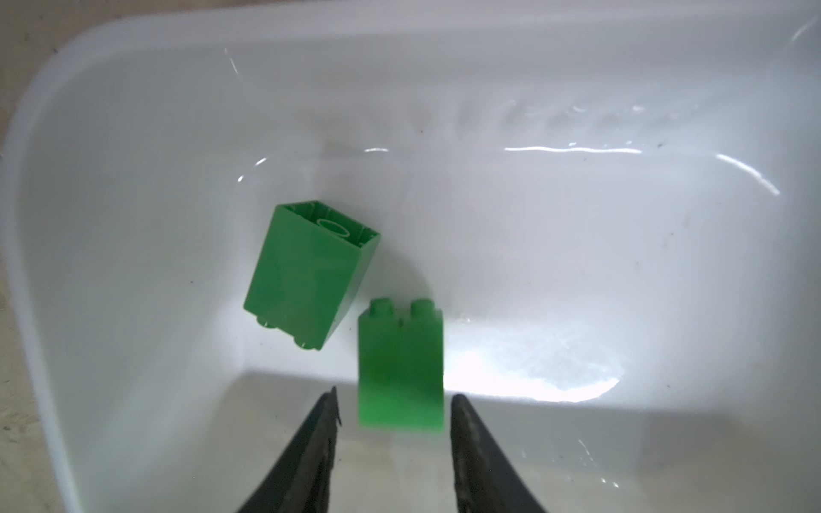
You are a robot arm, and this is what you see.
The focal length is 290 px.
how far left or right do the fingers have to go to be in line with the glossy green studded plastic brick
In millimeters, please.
About 3 mm right.
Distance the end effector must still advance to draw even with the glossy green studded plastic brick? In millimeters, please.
The glossy green studded plastic brick: 20 mm.
